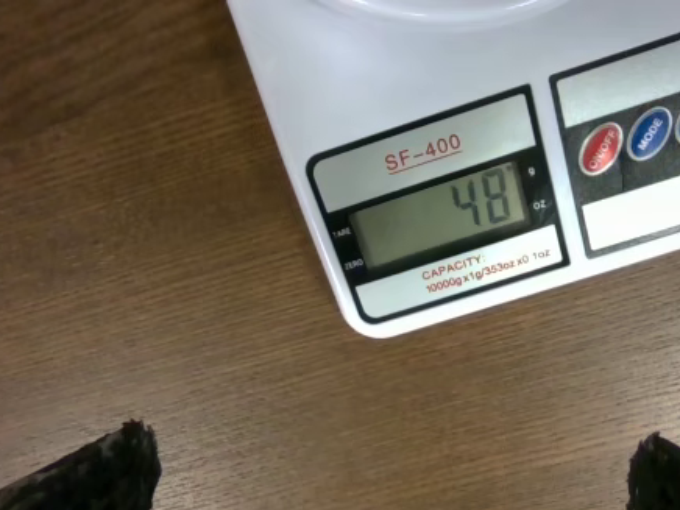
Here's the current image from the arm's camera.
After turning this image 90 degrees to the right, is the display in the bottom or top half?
Bottom

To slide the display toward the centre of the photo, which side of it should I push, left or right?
Right

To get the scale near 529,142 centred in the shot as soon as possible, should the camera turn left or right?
Right

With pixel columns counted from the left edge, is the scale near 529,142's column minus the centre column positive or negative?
Positive

